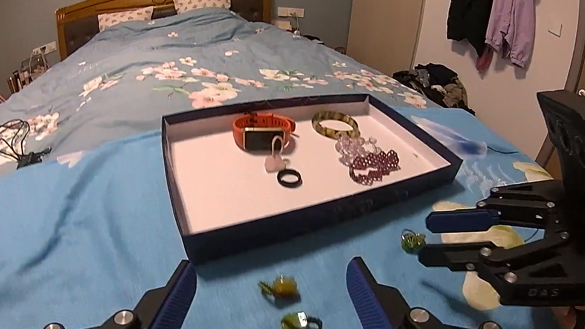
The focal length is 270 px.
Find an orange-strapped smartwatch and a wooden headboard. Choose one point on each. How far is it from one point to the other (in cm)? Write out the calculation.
Orange-strapped smartwatch: pixel (254, 131), depth ≈ 27.3 cm
Wooden headboard: pixel (77, 22), depth ≈ 137.7 cm
Offset across the image ≈ 198.0 cm
Depth offset = 137.7 - 27.3 = 110.4 cm
Total distance = √(offset across the image² + depth offset²) = √(198.0² + 110.4²) = 226.7 cm
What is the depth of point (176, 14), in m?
1.625
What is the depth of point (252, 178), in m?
0.252
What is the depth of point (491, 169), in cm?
30.3
